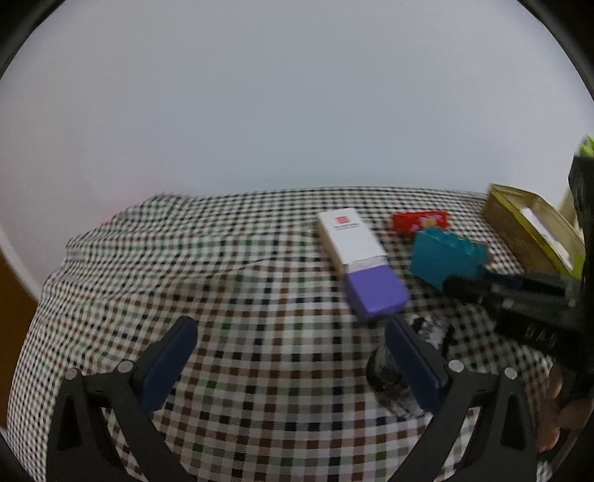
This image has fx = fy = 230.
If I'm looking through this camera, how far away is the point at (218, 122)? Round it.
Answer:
In this image, the depth of the point at (218, 122) is roughly 27 centimetres.
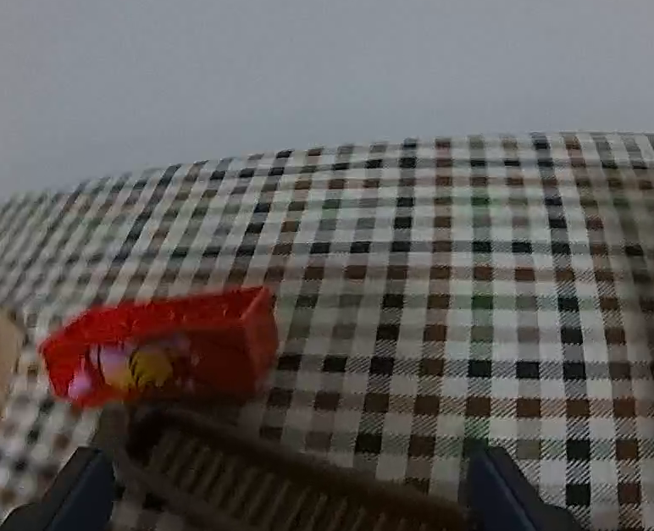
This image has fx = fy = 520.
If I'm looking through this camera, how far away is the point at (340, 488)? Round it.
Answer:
In this image, the depth of the point at (340, 488) is roughly 11 centimetres.
